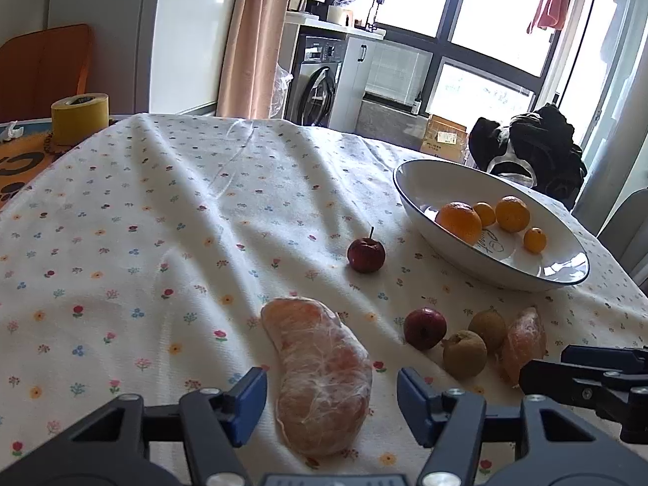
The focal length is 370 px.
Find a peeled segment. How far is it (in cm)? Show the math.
Location: (325, 387)
Endpoints: (282, 380), (371, 366)
Apparent size = √((371 − 282)² + (380 − 366)²) = 90 px
Actual size ≈ 4.2 cm
Distance = focal length × actual size ÷ apparent size = 370 × 4.2 ÷ 90 = 17.3 cm
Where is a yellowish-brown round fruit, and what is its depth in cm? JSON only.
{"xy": [534, 240], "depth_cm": 32.9}
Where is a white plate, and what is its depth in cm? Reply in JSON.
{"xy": [476, 259], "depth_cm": 25.0}
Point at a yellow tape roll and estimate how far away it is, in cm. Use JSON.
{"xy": [78, 116], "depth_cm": 32.7}
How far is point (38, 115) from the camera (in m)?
0.67
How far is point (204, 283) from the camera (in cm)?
21.2
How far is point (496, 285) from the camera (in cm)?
27.4
